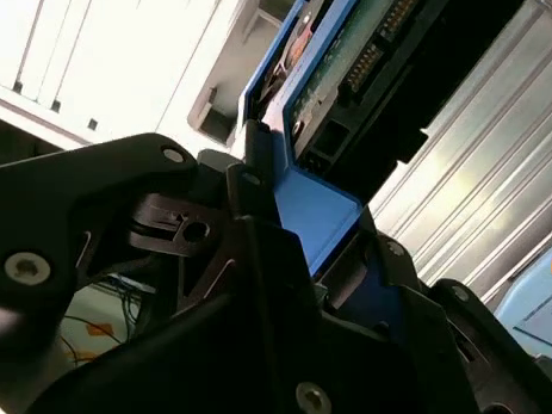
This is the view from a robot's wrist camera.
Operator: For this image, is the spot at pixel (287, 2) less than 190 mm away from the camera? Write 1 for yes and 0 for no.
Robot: 0
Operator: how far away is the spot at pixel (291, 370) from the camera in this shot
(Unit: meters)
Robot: Approx. 0.070 m.
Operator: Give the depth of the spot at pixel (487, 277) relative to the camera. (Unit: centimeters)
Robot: Approx. 59.3 cm.
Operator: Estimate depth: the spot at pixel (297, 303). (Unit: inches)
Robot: Approx. 3.3 in.
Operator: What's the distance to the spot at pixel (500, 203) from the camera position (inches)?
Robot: Approx. 21.3 in.
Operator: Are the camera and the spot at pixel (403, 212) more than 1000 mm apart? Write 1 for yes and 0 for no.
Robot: 0
